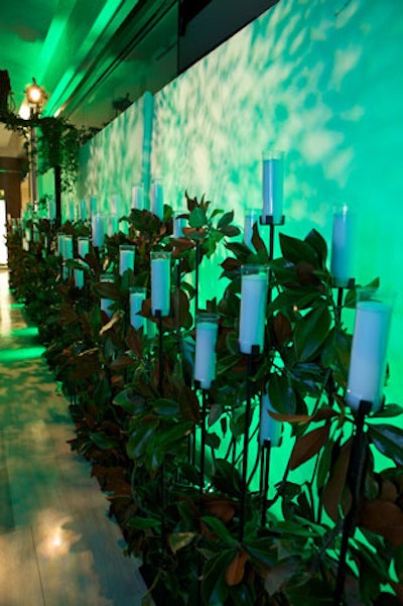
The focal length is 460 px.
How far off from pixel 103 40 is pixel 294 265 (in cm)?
471

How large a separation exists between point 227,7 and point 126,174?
1.64m

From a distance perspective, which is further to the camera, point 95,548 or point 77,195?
point 77,195

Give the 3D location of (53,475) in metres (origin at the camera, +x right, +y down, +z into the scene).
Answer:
(-0.67, 0.78, 2.06)

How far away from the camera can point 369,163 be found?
3.90 feet

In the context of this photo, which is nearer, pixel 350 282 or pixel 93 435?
pixel 350 282

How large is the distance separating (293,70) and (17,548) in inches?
73.6

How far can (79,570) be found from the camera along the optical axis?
1.51 meters

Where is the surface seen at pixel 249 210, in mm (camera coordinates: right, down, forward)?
(139, -268, 1322)

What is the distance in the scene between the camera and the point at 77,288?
7.20 ft

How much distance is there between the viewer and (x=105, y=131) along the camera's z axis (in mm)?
4191

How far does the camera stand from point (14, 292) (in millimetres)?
6477

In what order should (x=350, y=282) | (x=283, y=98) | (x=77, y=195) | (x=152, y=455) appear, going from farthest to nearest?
(x=77, y=195), (x=283, y=98), (x=152, y=455), (x=350, y=282)

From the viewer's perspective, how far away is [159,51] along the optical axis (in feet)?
10.3

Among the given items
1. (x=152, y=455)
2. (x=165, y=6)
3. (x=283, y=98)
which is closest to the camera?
(x=152, y=455)

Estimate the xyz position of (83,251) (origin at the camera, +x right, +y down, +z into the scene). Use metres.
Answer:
(-0.54, -0.23, 2.07)

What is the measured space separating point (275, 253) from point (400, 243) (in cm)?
82

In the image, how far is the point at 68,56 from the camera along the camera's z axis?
227 inches

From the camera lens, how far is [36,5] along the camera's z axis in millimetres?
4758

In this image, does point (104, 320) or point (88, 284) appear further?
point (88, 284)

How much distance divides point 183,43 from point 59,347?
6.39ft

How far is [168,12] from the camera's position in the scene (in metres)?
3.02

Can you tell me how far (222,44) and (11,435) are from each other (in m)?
2.15
